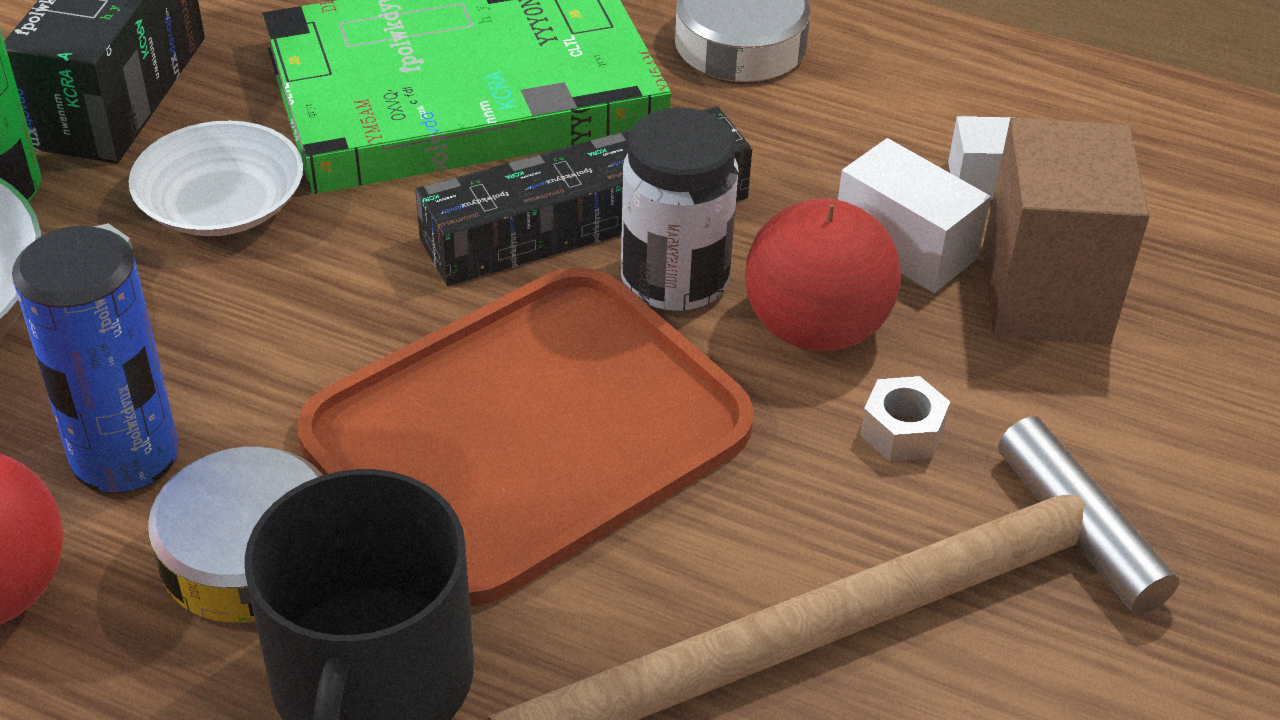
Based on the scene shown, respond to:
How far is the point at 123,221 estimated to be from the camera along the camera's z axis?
1.01 metres

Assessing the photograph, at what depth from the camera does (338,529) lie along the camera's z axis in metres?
0.79

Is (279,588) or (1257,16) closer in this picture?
(279,588)

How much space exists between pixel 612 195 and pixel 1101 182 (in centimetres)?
26.4

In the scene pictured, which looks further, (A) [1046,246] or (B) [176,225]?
(B) [176,225]

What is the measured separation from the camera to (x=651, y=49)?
1.14m

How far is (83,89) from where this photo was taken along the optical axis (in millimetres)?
1011

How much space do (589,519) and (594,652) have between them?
0.07 metres

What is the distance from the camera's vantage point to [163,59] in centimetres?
108.2

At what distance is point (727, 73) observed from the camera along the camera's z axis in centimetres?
110.9

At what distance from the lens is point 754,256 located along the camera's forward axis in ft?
3.03

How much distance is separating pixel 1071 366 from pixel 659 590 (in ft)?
0.89

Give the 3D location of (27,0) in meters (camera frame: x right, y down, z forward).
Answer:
(-0.403, -0.237, 1.164)

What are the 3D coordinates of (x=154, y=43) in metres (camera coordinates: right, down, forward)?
(-0.293, -0.191, 1.066)

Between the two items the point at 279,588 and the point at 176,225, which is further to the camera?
the point at 176,225

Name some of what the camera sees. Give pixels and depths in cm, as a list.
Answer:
- can [97,357]: 79.9 cm
- box [1063,230]: 90.4 cm

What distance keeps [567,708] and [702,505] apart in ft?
0.50

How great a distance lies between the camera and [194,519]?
0.81 m
